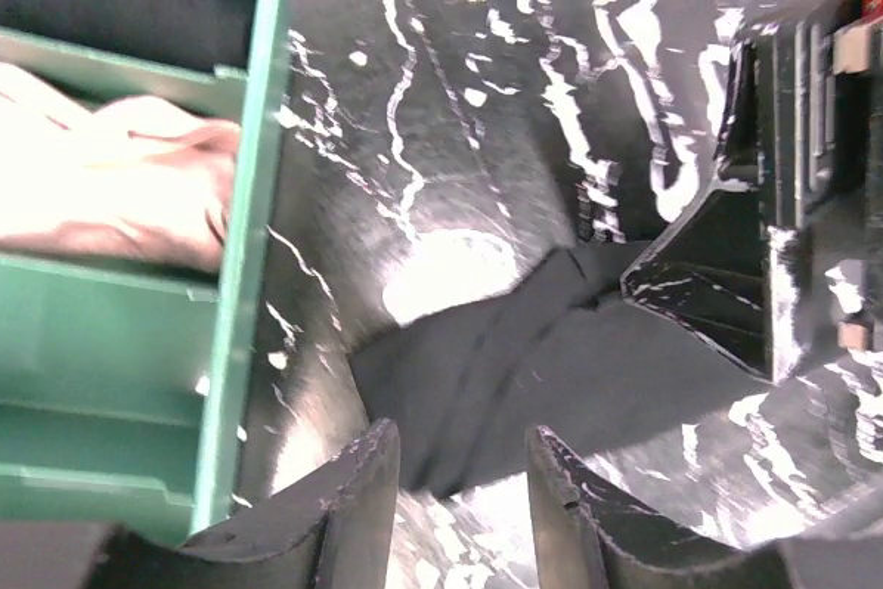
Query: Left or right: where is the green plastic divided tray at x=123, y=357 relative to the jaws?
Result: Left, I think.
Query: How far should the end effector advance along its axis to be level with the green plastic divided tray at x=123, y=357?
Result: Around 6.1 cm to go.
